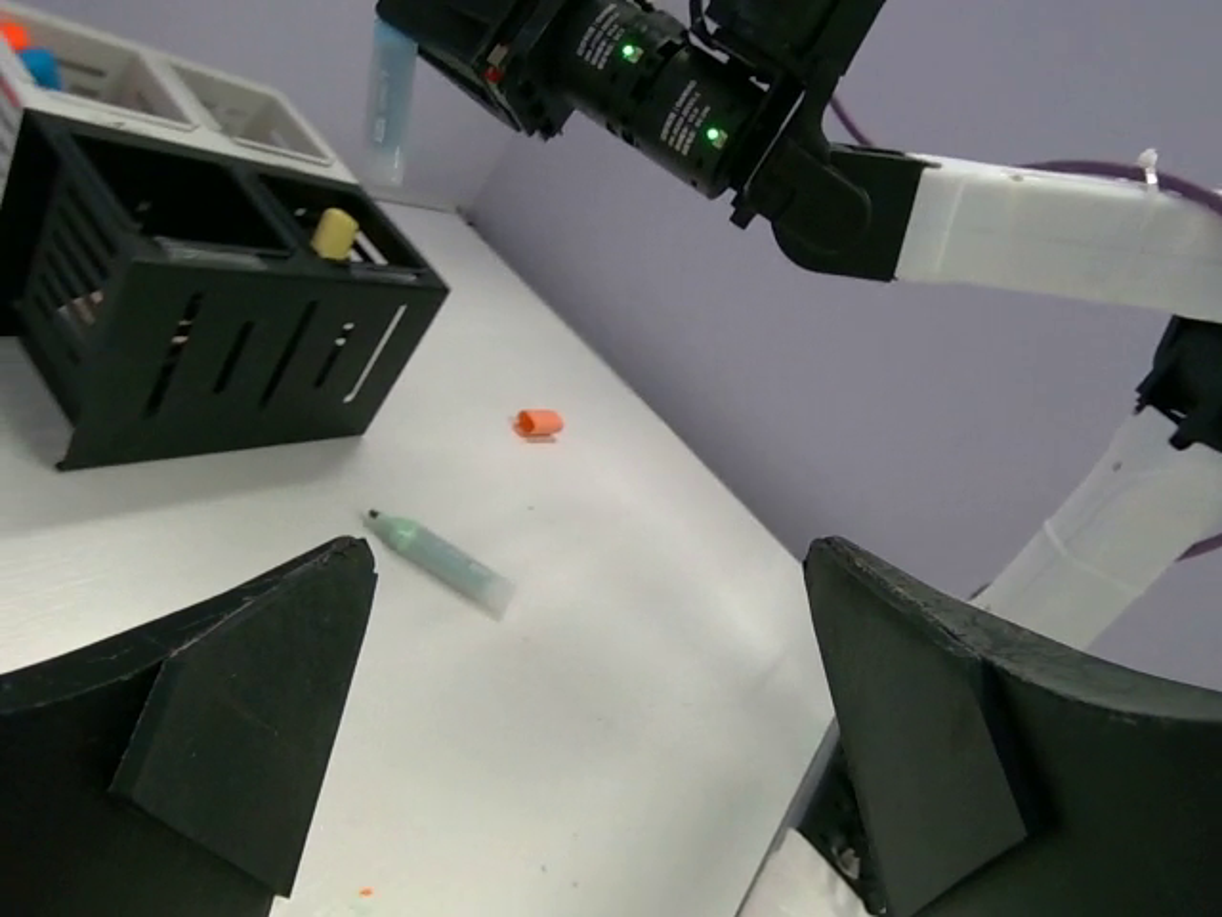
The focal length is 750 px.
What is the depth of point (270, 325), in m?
0.376
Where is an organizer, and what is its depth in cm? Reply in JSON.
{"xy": [188, 329], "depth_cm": 34.3}
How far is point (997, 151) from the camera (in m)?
0.695
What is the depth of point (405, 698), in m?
0.385
